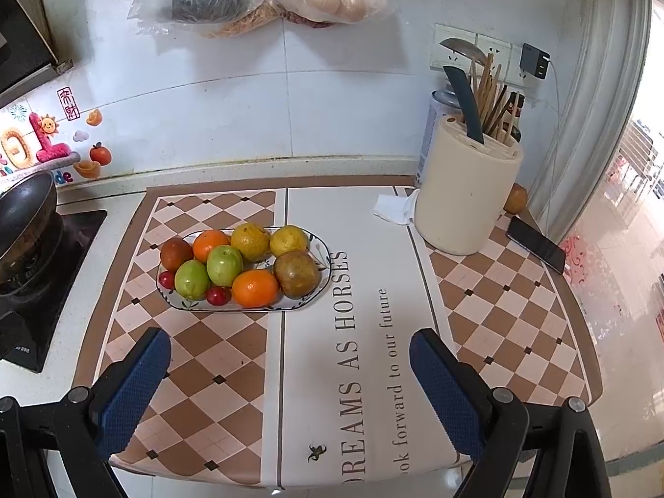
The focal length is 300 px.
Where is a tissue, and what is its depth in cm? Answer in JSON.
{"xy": [394, 209], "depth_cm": 54.6}
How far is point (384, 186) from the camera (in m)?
0.605
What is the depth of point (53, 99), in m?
0.456
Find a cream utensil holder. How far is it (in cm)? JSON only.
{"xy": [467, 191], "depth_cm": 38.5}
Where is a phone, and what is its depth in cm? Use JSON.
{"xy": [536, 245], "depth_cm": 46.2}
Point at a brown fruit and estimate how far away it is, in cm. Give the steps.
Pixel: (297, 274)
Opposite edges: (287, 252), (308, 293)
Span in the image = √((308 - 287)² + (293 - 252)²) = 46 px
Real span ≈ 6.3 cm
Distance = focal length × real span / span in the image = 300 × 6.3 / 46 = 41.1 cm
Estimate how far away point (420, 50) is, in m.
0.421
